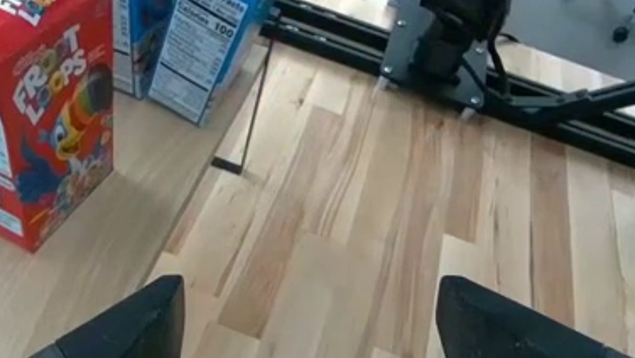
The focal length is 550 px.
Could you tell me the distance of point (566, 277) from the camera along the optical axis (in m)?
0.55

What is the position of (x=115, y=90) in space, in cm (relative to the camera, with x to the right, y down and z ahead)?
(-13.3, -5.9, 35.3)

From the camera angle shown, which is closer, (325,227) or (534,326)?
(534,326)

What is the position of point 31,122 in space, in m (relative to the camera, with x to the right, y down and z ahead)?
(-0.117, -0.023, 0.215)

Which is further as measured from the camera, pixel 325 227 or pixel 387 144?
pixel 387 144

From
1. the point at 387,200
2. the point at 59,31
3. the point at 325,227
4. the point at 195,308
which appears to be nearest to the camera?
the point at 59,31

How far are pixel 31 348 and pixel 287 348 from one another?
22.5 centimetres

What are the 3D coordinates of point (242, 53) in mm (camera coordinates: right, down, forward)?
(-45, -73, 321)

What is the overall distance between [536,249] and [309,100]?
0.28 m

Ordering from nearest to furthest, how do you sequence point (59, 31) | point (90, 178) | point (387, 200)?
point (59, 31) → point (90, 178) → point (387, 200)

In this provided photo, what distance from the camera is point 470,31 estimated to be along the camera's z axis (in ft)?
2.03

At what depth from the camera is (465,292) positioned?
0.321ft

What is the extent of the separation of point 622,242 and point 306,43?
41.6cm

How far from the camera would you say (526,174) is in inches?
25.05

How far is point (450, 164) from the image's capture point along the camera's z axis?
0.61 meters

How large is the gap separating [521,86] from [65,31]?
2.021 feet

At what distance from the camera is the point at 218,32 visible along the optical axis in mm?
296

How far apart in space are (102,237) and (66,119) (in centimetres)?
7.3

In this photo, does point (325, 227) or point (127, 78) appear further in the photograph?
point (325, 227)

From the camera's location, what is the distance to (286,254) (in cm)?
48.3

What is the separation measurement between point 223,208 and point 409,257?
17.9 cm

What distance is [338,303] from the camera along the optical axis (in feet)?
1.53

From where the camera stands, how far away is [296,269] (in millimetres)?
476
